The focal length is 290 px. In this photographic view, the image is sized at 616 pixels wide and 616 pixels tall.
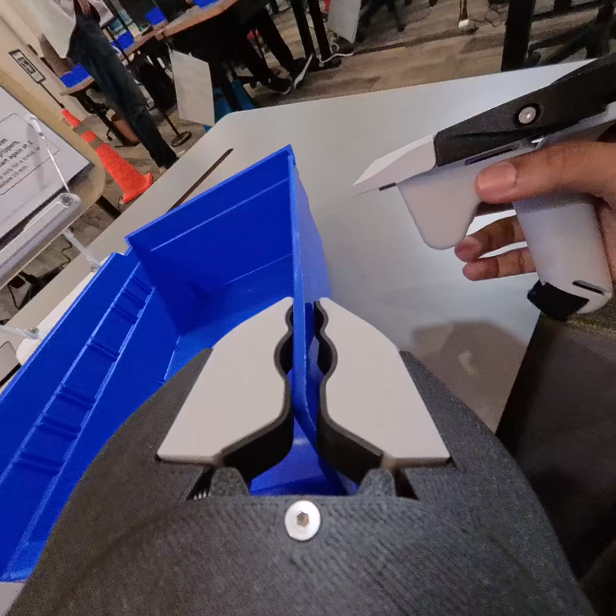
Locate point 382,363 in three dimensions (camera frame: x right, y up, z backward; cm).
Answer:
(2.2, -1.7, -8.8)

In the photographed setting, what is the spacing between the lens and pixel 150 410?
2.88 inches

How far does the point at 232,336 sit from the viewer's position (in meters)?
0.10

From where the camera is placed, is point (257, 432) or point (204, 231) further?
point (204, 231)

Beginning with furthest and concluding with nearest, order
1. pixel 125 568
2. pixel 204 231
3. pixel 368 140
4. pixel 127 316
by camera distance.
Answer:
pixel 368 140
pixel 204 231
pixel 127 316
pixel 125 568

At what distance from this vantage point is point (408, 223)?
1.069 feet

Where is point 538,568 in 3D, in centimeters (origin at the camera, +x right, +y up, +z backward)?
(3.7, -4.3, -4.6)

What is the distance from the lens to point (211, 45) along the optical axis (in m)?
2.07

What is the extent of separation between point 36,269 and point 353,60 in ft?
10.91

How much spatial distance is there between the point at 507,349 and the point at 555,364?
0.03 metres

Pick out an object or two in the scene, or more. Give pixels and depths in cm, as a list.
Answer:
- blue bin [223,243]: 33.6 cm

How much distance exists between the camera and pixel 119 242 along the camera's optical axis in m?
0.57

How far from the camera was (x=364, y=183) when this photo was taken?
18.0 cm

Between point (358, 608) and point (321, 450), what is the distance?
0.04 m

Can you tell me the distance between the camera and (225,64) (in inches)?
87.61

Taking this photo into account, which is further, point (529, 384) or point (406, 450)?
point (529, 384)

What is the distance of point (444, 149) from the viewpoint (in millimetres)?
146

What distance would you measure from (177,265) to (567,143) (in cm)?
34.7
